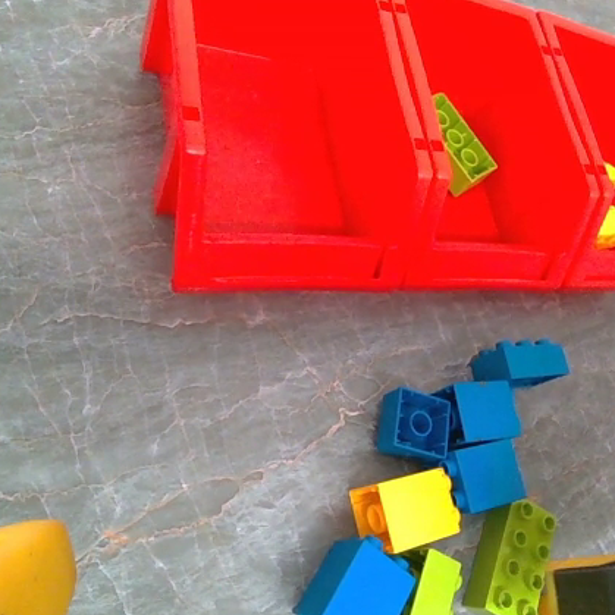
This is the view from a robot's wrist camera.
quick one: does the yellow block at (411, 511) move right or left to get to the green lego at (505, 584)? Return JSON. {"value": "right"}
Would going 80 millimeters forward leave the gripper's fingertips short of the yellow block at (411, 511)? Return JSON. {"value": true}
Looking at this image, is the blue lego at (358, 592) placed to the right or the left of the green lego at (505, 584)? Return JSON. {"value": "left"}
